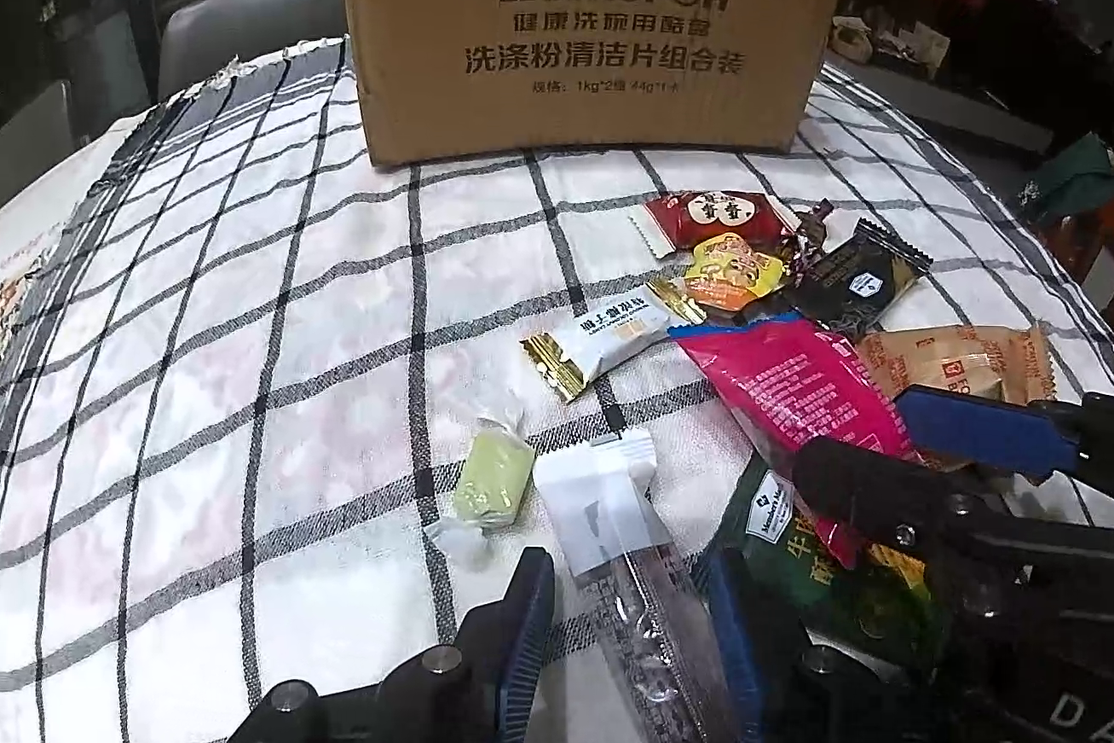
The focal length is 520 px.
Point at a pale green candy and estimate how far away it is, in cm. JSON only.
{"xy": [497, 470], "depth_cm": 13.7}
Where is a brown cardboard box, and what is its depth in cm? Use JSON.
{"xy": [530, 4], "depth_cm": 16.7}
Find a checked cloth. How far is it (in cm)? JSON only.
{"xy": [217, 444], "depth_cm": 13.6}
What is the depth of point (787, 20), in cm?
19.1
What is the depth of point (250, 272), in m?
0.179
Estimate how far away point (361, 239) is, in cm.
19.4
